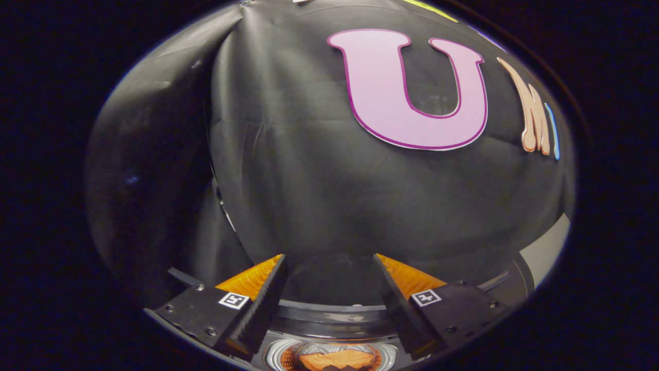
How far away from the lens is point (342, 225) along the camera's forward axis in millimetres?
308

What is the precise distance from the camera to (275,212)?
0.306 meters

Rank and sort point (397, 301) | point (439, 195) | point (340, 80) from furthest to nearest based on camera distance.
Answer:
point (439, 195) > point (340, 80) > point (397, 301)

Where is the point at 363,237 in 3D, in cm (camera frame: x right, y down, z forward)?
(5.6, 9.8, 30.8)

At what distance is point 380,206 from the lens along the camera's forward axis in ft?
0.952

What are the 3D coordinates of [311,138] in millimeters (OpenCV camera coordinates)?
(-36, -99, 259)

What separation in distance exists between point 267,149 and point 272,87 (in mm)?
126

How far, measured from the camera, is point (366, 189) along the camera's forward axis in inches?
11.11

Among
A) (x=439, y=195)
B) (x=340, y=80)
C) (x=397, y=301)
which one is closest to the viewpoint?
(x=397, y=301)

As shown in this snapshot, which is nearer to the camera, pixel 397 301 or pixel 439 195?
pixel 397 301

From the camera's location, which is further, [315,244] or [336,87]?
[315,244]

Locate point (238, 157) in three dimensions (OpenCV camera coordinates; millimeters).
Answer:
(-157, -66, 242)

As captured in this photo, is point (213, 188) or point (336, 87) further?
point (213, 188)

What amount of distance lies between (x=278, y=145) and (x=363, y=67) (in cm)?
20.5

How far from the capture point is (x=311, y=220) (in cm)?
31.0

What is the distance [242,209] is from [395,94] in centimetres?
34.5

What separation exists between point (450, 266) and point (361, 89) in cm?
45.2

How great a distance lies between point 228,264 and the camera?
25.5 centimetres

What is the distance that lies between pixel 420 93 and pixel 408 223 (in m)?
0.264

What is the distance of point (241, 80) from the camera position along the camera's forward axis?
0.184 meters

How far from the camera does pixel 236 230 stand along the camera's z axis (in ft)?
0.931

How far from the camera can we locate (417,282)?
8.6 cm

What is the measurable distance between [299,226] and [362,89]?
29.7 cm
